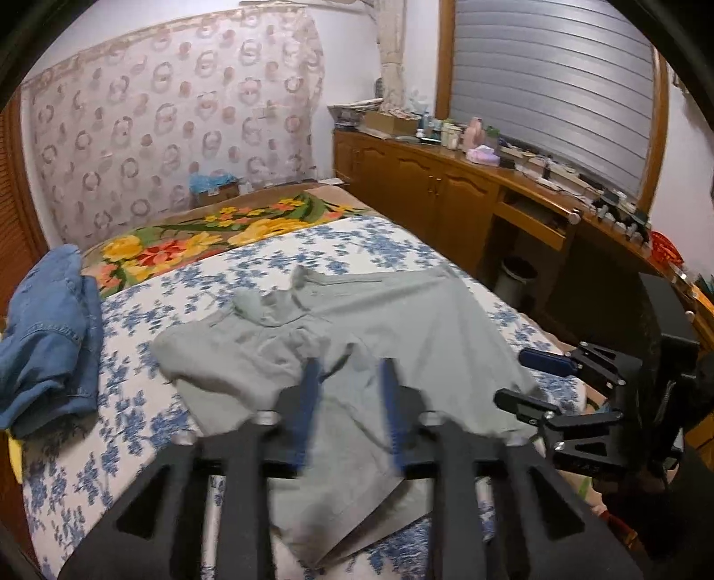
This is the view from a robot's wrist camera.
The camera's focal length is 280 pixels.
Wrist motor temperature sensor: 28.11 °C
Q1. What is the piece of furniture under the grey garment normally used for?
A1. It is normally used for sleeping or resting on.

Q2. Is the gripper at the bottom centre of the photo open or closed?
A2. It is open

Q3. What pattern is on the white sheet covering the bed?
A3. Blue floral print

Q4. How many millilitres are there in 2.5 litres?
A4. There are 2,500 millilitres in 2.5 litres.

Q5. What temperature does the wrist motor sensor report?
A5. The wrist motor sensor reports 28.11 °C.

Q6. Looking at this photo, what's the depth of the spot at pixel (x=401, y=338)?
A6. about 0.9 feet

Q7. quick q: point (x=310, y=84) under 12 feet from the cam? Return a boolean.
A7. true

